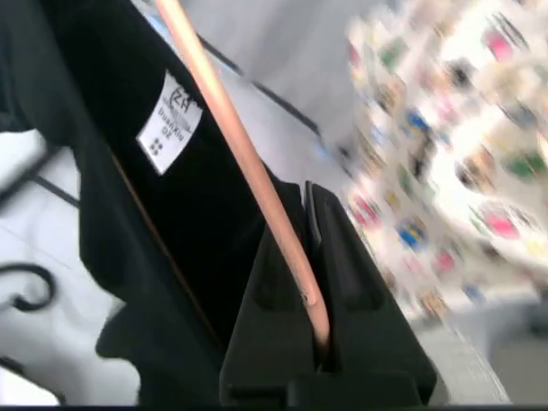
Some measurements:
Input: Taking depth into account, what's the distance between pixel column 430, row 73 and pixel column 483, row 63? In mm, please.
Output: Around 69 millimetres
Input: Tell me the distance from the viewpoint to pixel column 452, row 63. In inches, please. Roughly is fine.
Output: Around 17 inches
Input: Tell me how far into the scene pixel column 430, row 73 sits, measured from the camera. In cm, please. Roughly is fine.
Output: Around 47 centimetres
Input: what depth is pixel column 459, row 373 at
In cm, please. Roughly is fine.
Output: Around 94 centimetres
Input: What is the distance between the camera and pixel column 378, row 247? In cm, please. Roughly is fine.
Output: Around 57 centimetres
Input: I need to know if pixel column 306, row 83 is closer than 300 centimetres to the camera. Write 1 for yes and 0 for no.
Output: 1
